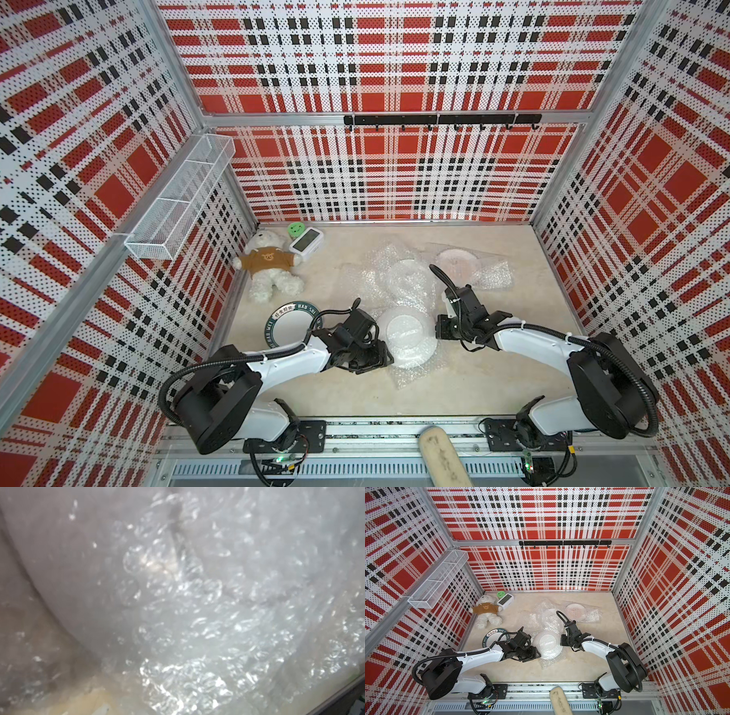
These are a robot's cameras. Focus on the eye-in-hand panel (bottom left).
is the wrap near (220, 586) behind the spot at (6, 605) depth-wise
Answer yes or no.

yes

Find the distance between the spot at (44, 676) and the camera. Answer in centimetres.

9.5 cm

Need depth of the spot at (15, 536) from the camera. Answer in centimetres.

7.1 cm

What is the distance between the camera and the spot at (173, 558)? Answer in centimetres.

9.6 cm

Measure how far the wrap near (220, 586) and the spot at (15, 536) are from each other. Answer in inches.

3.1 in

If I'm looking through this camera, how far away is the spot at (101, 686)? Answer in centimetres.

11.6 cm

